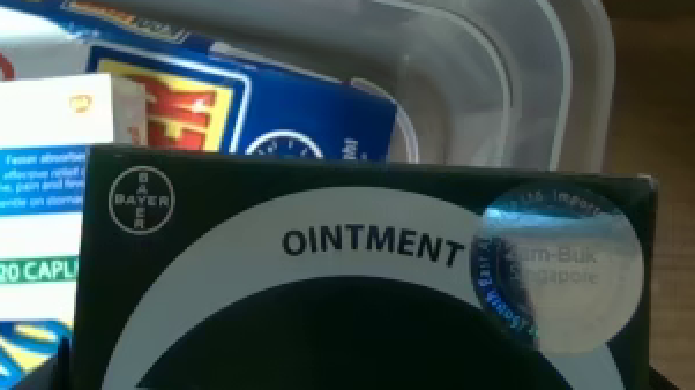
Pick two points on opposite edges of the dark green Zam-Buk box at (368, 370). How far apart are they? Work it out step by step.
Actual size ~ 5.9 cm
Edges: (76, 353), (643, 386)
Size in pixels = sqrt((643 - 76)**2 + (386 - 353)**2) = 568 px
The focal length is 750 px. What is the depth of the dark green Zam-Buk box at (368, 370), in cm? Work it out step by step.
Distance = focal length * actual size / size in pixels = 750 * 5.9 / 568 = 7.8 cm
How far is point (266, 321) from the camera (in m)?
0.078
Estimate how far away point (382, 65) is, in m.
0.211
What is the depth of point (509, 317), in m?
0.077
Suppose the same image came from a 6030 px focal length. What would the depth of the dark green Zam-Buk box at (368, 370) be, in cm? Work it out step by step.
Distance = focal length * actual size / size in pixels = 6030 * 5.9 / 568 = 62.6 cm
